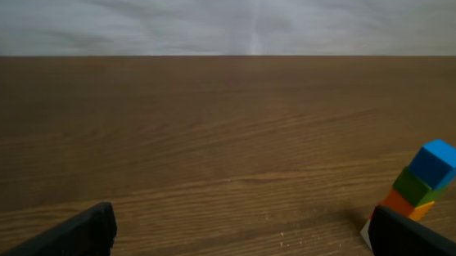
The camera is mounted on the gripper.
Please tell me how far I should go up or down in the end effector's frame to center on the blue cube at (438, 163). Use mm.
down 48 mm
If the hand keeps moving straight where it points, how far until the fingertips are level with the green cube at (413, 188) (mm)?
123 mm
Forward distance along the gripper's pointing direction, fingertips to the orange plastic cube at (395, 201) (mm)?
133 mm
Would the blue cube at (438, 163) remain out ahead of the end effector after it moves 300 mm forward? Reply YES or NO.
NO
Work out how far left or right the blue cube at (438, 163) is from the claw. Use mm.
right 153 mm
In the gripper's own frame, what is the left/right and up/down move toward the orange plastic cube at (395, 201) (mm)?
right 143 mm, down 107 mm
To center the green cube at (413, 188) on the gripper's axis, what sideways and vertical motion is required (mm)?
right 147 mm, down 82 mm
